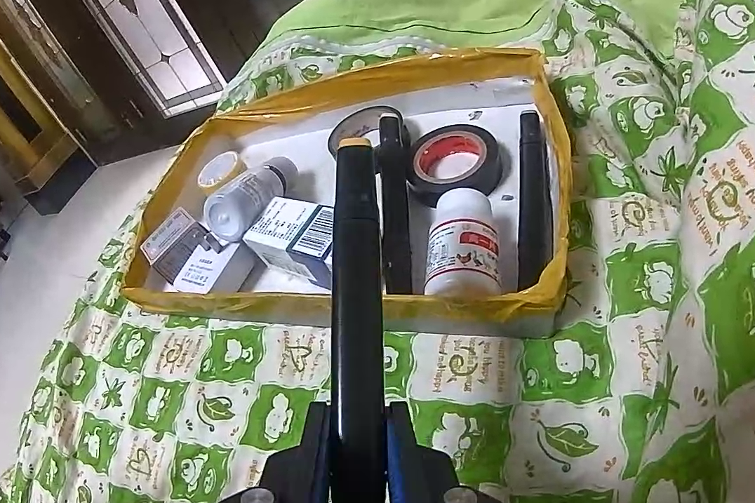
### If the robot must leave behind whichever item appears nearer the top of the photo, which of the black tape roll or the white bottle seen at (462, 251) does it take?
the white bottle

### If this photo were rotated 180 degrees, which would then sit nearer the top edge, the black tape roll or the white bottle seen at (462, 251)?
the white bottle

